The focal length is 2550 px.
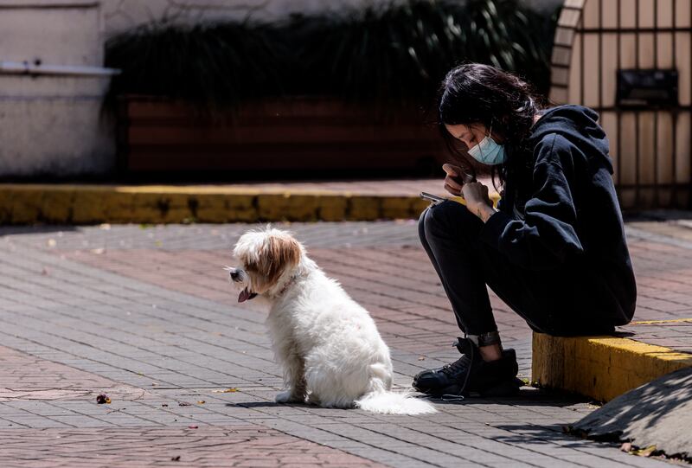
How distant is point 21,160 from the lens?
24578mm

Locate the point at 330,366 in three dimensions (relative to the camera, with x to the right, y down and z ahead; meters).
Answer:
(-0.06, 0.52, 10.07)

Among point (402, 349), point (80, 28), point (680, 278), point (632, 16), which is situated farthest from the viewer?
point (80, 28)

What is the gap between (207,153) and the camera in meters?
25.0

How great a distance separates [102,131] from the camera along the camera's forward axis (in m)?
25.1

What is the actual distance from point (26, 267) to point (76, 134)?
7.27m

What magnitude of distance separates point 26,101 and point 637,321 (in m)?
12.7

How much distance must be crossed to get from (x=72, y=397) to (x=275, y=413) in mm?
1158

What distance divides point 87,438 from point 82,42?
15869 millimetres

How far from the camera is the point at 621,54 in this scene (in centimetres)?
2102

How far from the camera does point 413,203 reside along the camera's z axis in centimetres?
2164

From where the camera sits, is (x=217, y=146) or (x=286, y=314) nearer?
(x=286, y=314)

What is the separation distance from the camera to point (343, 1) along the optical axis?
84.8 feet

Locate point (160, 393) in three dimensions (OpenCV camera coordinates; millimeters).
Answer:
(-799, 685, 11000)

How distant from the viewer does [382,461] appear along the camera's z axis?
851 centimetres

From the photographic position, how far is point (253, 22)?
2558cm

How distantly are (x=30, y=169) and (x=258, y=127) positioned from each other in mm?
2246

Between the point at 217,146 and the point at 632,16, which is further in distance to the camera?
the point at 217,146

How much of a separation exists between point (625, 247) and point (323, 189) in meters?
12.6

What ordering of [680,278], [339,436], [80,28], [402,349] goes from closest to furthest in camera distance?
1. [339,436]
2. [402,349]
3. [680,278]
4. [80,28]

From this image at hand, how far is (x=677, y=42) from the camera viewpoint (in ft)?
69.2

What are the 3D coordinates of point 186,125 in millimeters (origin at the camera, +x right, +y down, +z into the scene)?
(-1545, -1055, 24719)

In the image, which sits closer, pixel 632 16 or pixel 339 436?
pixel 339 436
